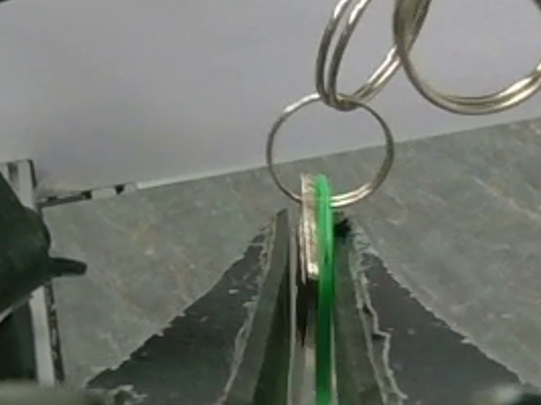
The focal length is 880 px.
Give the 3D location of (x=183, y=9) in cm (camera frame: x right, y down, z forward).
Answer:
(-7.7, -17.5, 78.5)

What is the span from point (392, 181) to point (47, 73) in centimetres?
32.1

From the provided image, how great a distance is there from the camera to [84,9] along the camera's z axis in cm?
76.1

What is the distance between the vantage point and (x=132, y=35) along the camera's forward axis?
30.86 inches

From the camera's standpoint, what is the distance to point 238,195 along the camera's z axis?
0.757m

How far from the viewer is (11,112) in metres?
0.793

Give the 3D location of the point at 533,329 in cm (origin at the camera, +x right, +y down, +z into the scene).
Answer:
(18.0, 8.6, 59.5)

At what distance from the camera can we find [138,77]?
807 mm

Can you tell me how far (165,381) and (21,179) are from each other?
74.4cm

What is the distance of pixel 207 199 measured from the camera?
75.5 cm

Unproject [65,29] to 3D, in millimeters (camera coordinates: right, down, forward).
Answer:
(-178, -152, 767)

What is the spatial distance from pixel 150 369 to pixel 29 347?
521mm

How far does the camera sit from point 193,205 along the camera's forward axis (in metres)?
0.747

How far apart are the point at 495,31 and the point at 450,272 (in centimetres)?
34.7

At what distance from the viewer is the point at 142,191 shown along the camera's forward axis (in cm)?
76.8

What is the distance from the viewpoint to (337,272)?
11.9 centimetres
